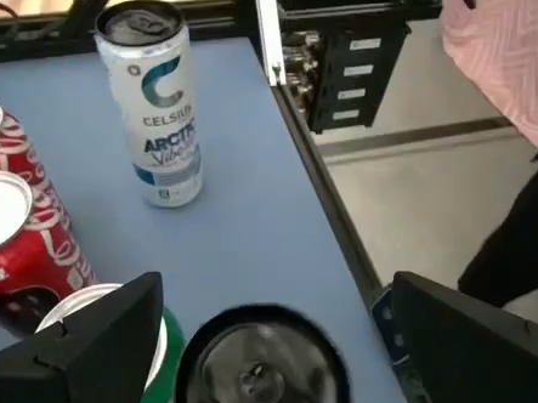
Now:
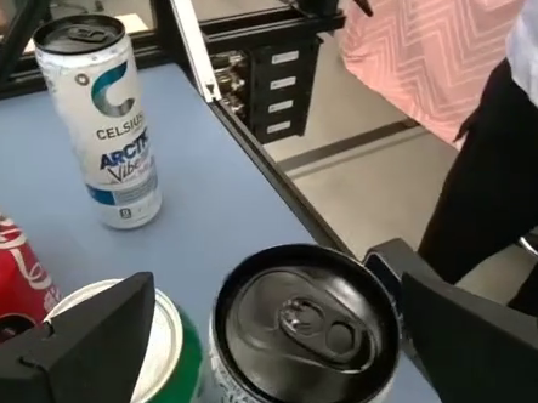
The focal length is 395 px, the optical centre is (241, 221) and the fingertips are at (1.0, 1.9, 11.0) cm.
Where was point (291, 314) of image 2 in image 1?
[250, 378]
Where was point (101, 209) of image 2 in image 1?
[143, 185]
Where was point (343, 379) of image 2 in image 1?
out of view
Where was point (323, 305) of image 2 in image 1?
[283, 373]
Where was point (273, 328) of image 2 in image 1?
[231, 389]
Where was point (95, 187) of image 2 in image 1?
[138, 166]
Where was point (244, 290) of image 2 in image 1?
[216, 341]
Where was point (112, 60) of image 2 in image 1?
[165, 54]
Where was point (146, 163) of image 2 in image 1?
[189, 151]
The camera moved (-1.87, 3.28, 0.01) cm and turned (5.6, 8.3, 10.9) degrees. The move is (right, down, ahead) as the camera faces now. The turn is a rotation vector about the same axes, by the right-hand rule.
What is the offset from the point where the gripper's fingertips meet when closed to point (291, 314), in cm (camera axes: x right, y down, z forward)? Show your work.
In image 1: (250, 378)
Lens distortion: small
With the camera's turn undone = (250, 378) rotated by (-5.6, -8.3, -10.9) degrees = (227, 426)
Disparity in y = 426 - 314 = 112 px
Pixels from centre = 426 - 221 = 205 px
Depth = (focal length * move down - pixels from centre * move ahead) / disparity = (395 * 3.28 - 205 * 0.01) / 112 = (1295.6 - 2.05) / 112 = 1293.55 / 112 = 11.5 cm
Right of the camera = (x - centre x) * depth / focal length = (291 - 241) * 11.5 / 395 = 1.5 cm
Down from the camera = (y - centre y) * depth / focal length = (314 - 221) * 11.5 / 395 = 2.7 cm
From the fingertips = (right, down, depth) - fingertips = (1.5, 2.7, 11.5) - (1.0, 1.9, 11.0) = (0.5, 0.8, 0.5) cm
Between the fingers? maybe
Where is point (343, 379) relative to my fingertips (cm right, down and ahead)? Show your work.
In image 1: out of view, so can't triangulate
Depth by eye: about 10.6 cm
Right of the camera = (x - centre x) * depth / focal length = (343 - 241) * 10.6 / 395 = 2.7 cm
Down from the camera = (y - centre y) * depth / focal length = (379 - 221) * 10.6 / 395 = 4.2 cm
From the fingertips = (right, down, depth) - fingertips = (2.7, 4.2, 10.6) - (1.0, 1.9, 11.0) = (1.7, 2.3, -0.4) cm
Between the fingers? no
